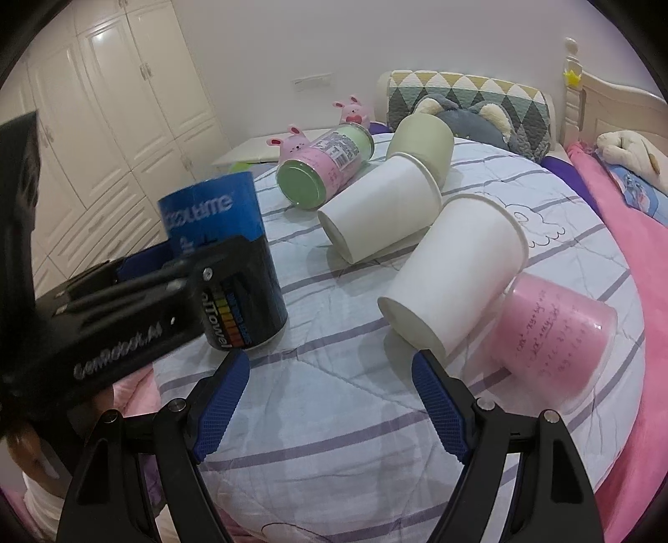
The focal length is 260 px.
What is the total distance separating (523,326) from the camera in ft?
0.329

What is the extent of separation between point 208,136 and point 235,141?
22.8cm

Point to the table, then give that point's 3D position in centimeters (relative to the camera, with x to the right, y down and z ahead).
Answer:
(376, 418), at (2.7, 7.6, 13.3)

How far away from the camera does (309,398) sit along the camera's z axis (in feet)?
0.492

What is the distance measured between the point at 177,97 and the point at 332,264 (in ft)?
6.593

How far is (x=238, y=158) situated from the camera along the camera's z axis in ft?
4.317

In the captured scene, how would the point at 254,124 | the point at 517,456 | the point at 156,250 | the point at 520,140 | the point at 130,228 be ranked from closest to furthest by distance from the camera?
1. the point at 517,456
2. the point at 156,250
3. the point at 520,140
4. the point at 130,228
5. the point at 254,124

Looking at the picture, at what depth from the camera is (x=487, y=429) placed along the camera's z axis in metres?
0.059

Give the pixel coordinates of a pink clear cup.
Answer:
(551, 334)

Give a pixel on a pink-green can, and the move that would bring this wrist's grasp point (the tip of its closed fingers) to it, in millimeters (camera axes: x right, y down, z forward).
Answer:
[326, 167], offset (-5, -159, 120)

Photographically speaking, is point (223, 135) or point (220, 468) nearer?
point (220, 468)

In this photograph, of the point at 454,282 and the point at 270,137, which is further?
the point at 270,137

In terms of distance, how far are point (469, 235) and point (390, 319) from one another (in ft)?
0.229

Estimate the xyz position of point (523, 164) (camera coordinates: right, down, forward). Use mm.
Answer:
(290, -182, 273)

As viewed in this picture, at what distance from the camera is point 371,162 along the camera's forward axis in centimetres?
33.6

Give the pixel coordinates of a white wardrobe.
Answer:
[109, 105]

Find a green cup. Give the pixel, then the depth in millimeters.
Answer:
[426,142], 228 millimeters

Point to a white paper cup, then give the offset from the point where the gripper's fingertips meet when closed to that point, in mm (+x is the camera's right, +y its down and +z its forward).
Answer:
(455, 267), offset (65, -46, -5)

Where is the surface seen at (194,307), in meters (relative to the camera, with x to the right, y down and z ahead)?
(-0.042, 0.007, 0.072)

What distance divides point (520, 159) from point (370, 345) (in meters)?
0.379

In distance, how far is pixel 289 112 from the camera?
130.5cm

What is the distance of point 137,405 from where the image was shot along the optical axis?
422 mm

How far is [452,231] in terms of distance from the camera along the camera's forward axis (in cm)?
13.5
